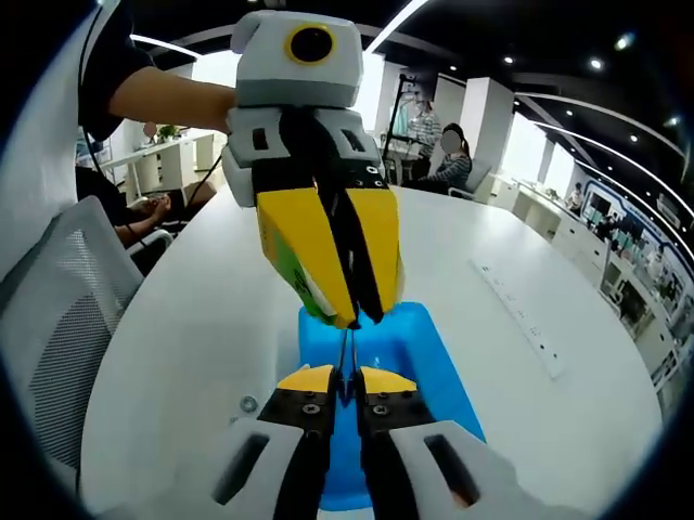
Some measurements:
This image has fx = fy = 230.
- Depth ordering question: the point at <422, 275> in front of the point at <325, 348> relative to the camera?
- no
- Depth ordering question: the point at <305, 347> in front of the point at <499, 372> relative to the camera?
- yes
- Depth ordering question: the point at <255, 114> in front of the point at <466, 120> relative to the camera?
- yes
